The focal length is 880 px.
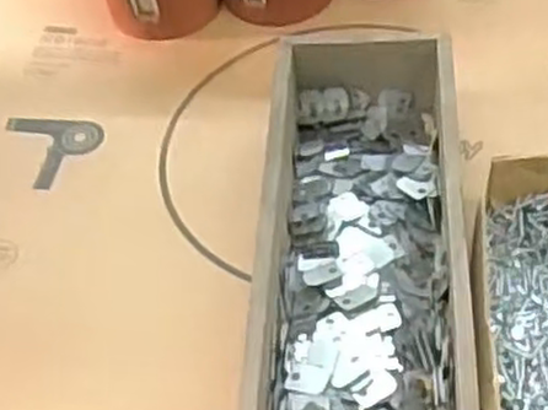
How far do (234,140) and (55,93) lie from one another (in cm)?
13.0

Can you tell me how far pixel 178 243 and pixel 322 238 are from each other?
0.091m

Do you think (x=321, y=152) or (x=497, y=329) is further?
(x=321, y=152)

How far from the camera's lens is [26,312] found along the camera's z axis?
0.497 metres

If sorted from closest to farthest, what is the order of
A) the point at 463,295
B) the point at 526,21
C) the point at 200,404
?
the point at 463,295 < the point at 200,404 < the point at 526,21

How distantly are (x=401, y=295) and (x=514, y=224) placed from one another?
83 mm

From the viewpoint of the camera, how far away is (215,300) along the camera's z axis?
488mm

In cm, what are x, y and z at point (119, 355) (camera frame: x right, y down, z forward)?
(-8.1, 8.0, 47.3)

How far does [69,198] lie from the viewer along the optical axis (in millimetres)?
545

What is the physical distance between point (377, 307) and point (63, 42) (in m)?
0.336

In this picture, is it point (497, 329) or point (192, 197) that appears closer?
point (497, 329)

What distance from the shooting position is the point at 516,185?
1.561ft

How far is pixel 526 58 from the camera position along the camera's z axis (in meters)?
0.583

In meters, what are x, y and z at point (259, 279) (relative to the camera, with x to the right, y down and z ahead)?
(-0.006, 0.035, 0.411)

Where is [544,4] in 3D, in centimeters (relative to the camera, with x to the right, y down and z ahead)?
(18.6, -13.7, 61.0)

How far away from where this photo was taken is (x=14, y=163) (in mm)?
566

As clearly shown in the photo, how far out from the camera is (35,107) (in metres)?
0.605

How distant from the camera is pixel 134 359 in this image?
0.471 metres

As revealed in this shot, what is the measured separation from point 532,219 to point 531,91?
12.4cm

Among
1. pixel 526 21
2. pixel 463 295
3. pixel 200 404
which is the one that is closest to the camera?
pixel 463 295

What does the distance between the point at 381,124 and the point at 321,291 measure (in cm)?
13.7

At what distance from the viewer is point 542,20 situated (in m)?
0.602
